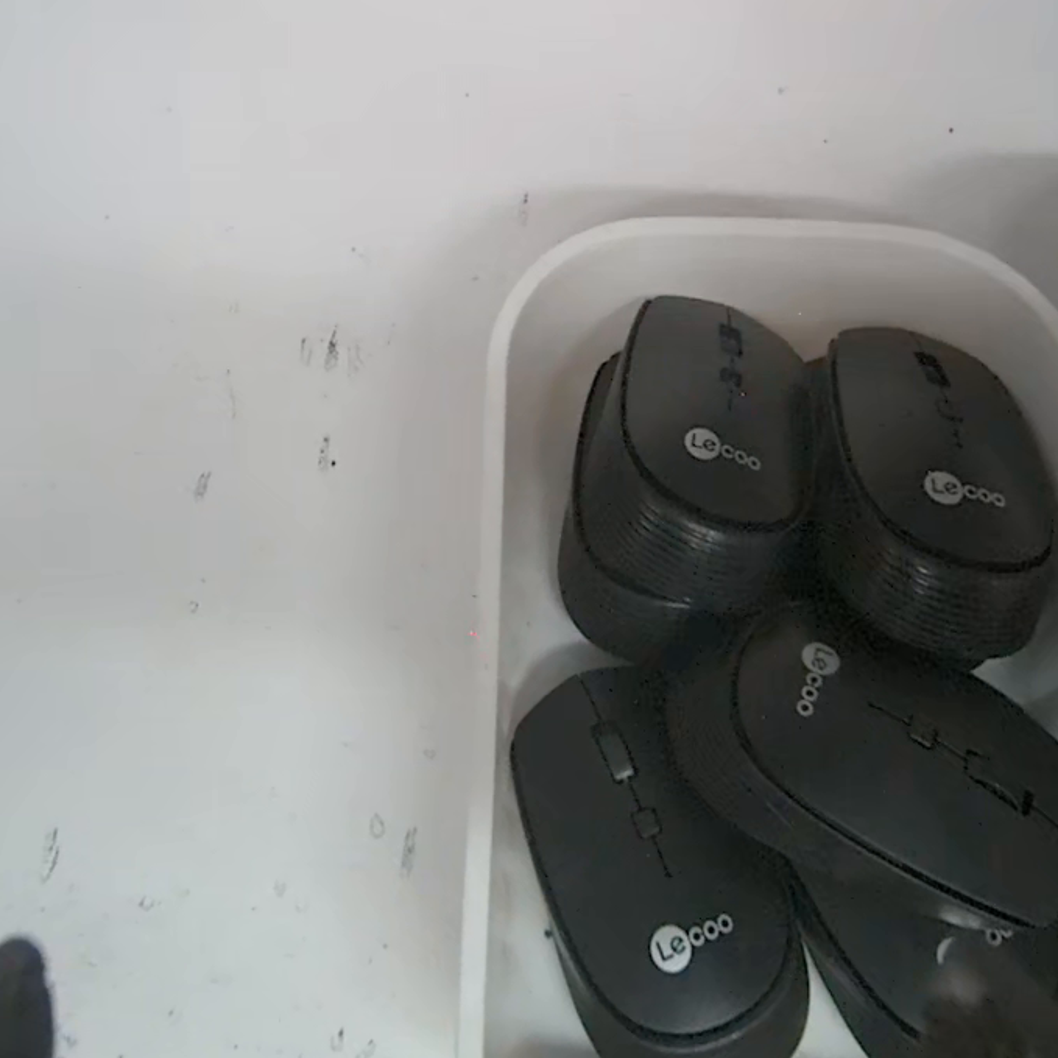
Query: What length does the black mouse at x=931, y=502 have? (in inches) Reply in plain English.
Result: Judging from the image, the black mouse at x=931, y=502 is about 3.4 inches long.
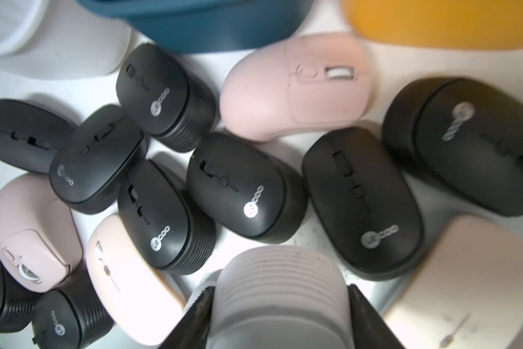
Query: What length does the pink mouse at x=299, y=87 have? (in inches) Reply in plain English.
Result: Judging from the image, the pink mouse at x=299, y=87 is about 4.0 inches long.
